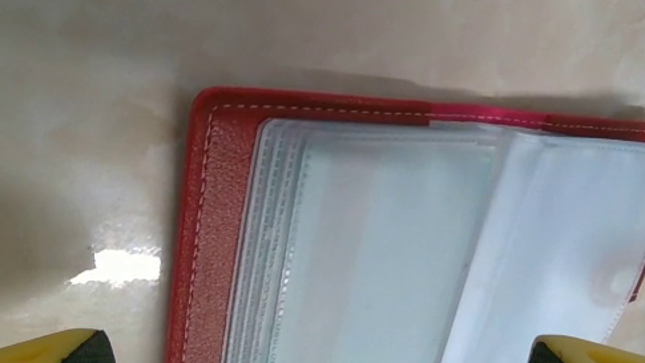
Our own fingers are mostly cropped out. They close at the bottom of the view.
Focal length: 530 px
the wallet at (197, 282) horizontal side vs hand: left
